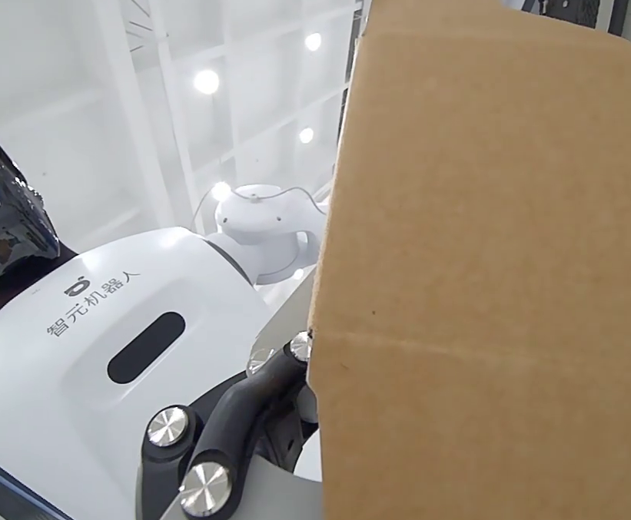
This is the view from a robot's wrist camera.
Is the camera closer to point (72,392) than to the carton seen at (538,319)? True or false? False
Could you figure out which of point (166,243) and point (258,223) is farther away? Point (258,223)
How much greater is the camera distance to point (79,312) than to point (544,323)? 25.9 cm
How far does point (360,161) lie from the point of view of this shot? 6.6 cm
